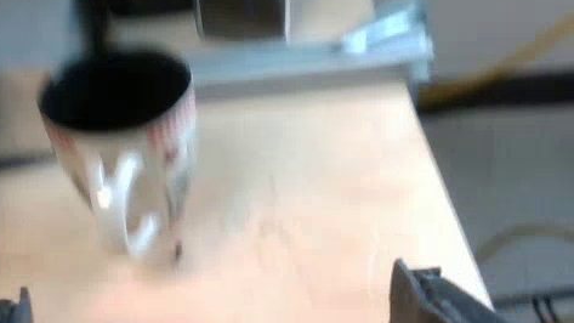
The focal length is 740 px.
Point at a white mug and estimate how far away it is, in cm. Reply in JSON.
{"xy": [126, 141], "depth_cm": 35.9}
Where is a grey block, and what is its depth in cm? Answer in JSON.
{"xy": [17, 32], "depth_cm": 48.4}
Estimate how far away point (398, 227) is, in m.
0.427
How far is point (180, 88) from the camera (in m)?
0.400
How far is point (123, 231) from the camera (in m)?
0.383
